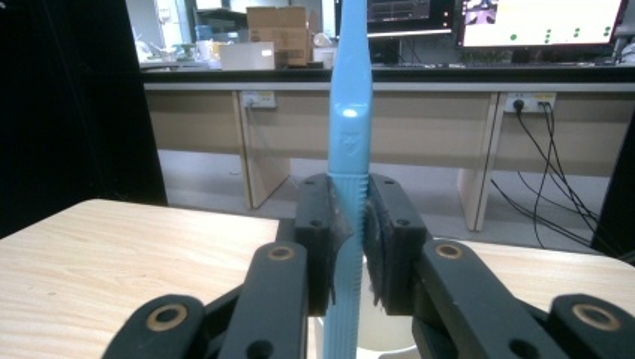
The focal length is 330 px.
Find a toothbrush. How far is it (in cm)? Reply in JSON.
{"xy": [351, 80], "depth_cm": 9.1}
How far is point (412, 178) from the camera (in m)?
2.257
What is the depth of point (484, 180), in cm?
150.1
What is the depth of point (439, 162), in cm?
151.8
